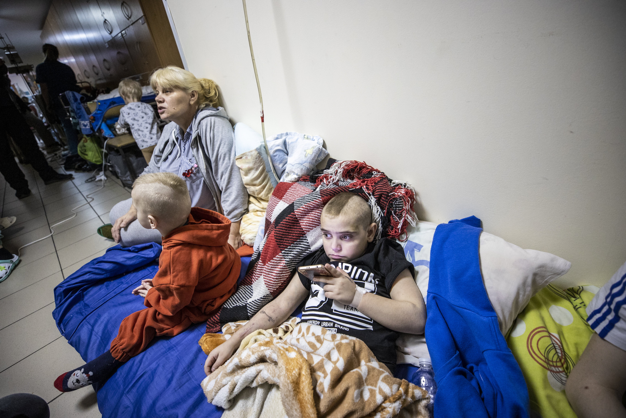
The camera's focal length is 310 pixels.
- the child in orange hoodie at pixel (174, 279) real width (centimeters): 30.5
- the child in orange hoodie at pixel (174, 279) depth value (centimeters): 75.3
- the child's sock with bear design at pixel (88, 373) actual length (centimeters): 18.0
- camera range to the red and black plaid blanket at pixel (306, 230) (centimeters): 84.0
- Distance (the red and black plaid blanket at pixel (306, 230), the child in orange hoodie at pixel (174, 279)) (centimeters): 34.9
